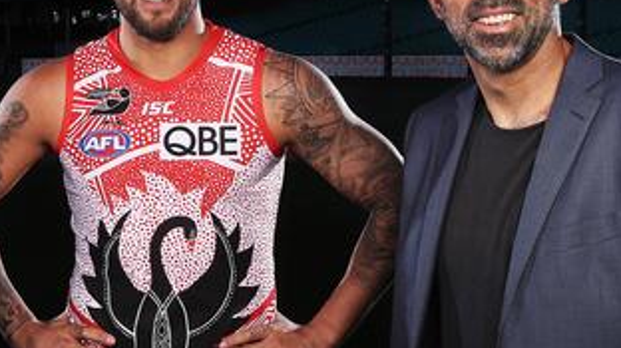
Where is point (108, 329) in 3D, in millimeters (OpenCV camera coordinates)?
(-539, 415, 3253)

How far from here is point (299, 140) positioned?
3.34m

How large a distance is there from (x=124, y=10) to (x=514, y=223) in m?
1.27

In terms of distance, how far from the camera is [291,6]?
38.6 m

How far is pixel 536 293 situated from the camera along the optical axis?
2328mm

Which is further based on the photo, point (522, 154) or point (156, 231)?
point (156, 231)

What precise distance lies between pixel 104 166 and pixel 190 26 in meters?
0.43

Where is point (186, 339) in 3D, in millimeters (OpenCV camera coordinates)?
(-328, 437, 3231)

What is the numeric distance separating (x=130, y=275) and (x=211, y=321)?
249mm

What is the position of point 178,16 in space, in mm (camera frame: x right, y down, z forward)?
(-339, -402, 3160)

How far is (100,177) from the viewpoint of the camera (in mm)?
3228

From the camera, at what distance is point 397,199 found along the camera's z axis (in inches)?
134

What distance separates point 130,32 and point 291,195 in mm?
9193

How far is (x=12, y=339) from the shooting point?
3388 mm

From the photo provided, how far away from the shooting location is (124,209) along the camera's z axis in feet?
10.6

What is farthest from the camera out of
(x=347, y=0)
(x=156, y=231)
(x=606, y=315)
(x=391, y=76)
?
(x=347, y=0)

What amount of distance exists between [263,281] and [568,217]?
1.17 m

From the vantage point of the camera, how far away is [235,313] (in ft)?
10.7

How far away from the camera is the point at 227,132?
323 centimetres

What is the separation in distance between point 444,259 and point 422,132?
0.99 ft

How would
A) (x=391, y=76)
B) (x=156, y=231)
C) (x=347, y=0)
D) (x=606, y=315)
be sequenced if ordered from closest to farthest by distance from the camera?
1. (x=606, y=315)
2. (x=156, y=231)
3. (x=391, y=76)
4. (x=347, y=0)

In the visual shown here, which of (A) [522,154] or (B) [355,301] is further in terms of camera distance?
(B) [355,301]

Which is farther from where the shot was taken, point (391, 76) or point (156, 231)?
point (391, 76)
